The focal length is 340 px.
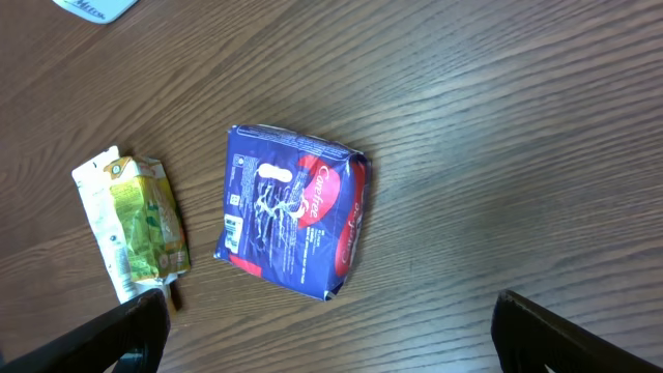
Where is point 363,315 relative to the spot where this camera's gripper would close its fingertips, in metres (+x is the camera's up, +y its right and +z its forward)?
(-0.091, 0.034, 0.229)

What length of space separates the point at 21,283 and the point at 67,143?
0.257 meters

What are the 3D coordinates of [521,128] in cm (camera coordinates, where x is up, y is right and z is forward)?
(4.4, 15.1, 26.1)

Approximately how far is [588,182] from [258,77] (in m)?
0.299

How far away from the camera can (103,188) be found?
1.219 ft

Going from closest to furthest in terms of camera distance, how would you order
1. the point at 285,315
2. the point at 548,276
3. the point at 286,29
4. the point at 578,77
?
the point at 578,77 → the point at 548,276 → the point at 286,29 → the point at 285,315

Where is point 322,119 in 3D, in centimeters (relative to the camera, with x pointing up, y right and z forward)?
(6.2, -0.5, 31.7)

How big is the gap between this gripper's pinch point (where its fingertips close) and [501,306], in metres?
0.047

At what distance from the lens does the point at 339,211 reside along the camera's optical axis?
0.260 m

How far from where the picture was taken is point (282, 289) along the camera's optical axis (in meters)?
0.353

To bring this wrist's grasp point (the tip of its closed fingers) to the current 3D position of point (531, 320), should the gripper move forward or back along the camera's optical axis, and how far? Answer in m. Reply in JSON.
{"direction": "back", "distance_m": 0.018}

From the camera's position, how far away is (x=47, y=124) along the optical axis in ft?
1.508

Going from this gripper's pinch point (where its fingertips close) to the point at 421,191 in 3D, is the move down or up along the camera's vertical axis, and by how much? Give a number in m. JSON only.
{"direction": "up", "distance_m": 0.030}

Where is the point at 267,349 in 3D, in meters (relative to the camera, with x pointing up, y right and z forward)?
(-0.180, -0.067, 0.367)

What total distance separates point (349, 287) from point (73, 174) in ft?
1.185

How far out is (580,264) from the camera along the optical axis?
0.256 metres

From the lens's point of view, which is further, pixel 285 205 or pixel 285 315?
pixel 285 315

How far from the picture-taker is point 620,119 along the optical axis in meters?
0.239

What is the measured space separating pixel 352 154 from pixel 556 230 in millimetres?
169

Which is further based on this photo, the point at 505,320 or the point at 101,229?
the point at 101,229

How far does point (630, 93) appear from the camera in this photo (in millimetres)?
235

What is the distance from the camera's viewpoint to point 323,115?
31.7 cm

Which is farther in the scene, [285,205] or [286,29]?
[286,29]

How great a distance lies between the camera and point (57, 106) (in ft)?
1.469

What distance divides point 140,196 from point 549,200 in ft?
1.231

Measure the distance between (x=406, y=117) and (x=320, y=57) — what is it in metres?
0.098

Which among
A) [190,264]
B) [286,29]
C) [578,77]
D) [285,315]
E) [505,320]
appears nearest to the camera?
[505,320]
